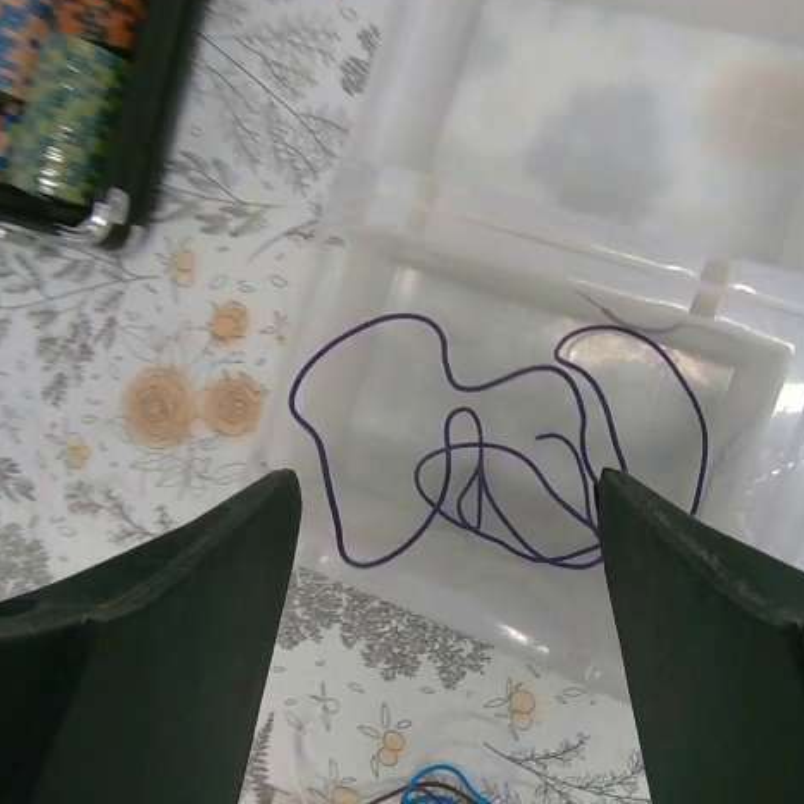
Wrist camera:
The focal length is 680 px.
Quick check: fingertips to the white plastic compartment tray at pixel (706,128), along the approach axis, how far?
(A) 9.9 cm
(B) 16.8 cm
(C) 47.7 cm
(D) 28.3 cm
(B)

You're trying to reach the white plastic compartment tray at pixel (706,128). Move left or right?
(A) left
(B) right
(B)

